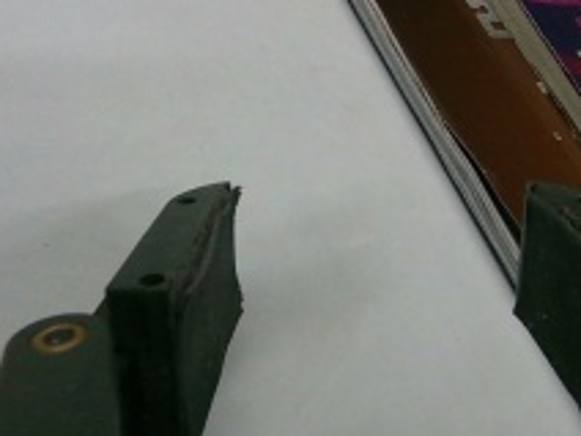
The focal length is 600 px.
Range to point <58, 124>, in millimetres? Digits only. 130
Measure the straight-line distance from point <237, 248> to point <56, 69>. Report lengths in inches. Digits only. 2
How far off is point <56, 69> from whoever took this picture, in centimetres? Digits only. 14
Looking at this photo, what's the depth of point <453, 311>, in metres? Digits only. 0.16
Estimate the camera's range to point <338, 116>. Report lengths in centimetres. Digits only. 17
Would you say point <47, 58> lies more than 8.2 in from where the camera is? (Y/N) N
